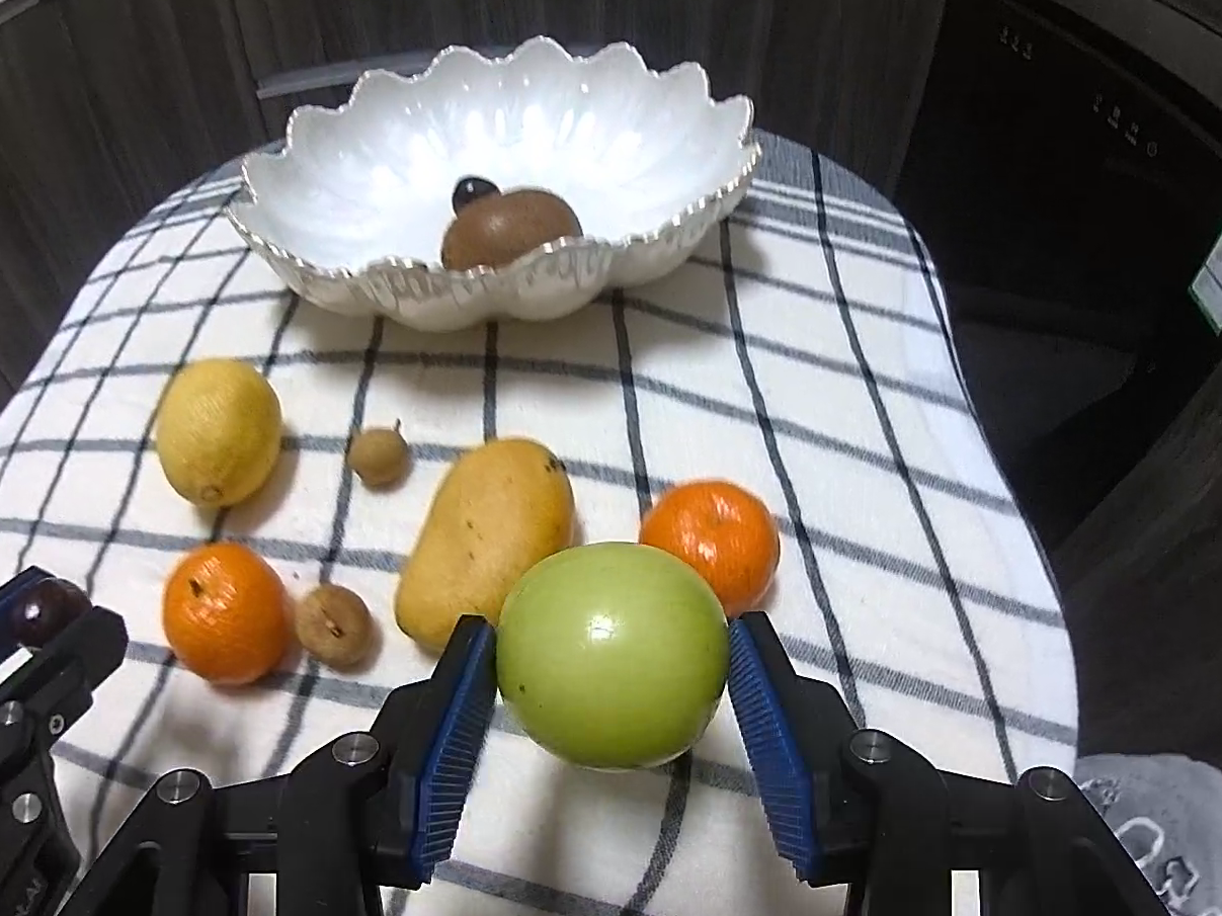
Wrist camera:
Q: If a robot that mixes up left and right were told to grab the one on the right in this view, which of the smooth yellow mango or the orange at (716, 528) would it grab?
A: the smooth yellow mango
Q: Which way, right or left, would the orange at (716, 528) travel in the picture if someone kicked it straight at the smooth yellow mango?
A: left
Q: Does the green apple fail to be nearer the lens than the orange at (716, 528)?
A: no
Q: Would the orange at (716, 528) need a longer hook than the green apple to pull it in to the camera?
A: yes
